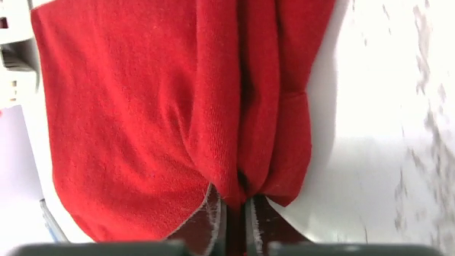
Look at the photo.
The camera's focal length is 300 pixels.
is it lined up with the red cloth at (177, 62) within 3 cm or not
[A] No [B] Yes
A
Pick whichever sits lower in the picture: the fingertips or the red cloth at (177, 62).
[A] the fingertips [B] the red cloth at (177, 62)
A
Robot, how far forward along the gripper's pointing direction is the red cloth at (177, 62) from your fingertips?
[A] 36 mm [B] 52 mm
A
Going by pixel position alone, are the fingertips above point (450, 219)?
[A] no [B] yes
B
